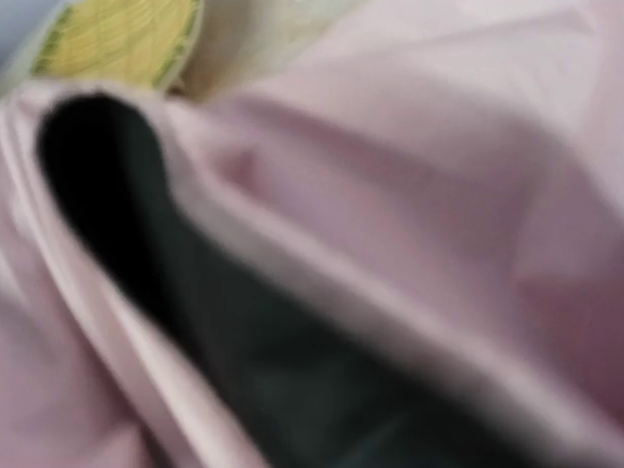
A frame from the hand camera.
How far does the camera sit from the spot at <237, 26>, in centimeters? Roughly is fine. 29 cm.
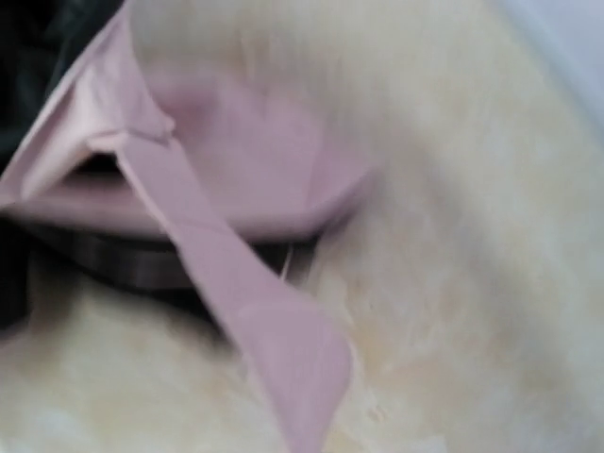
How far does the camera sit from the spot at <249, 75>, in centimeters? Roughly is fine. 31 cm.
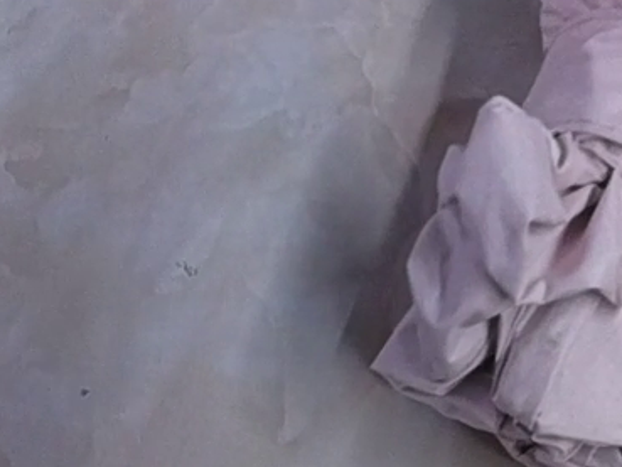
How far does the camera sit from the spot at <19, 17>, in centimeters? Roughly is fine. 17 cm.
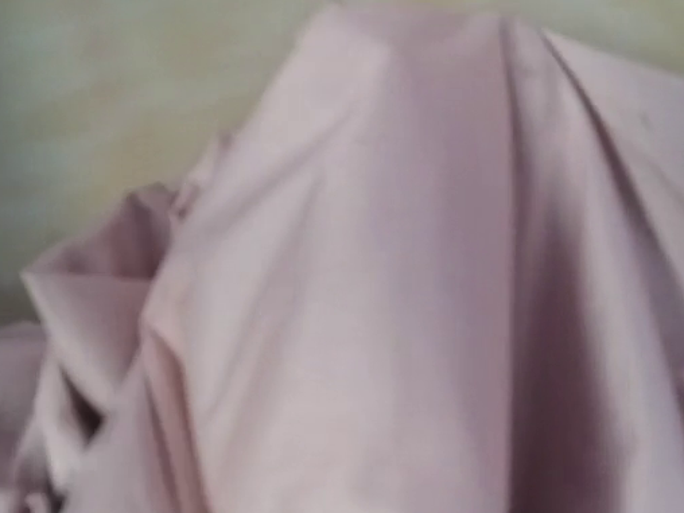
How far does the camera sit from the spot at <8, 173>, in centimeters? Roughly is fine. 16 cm.
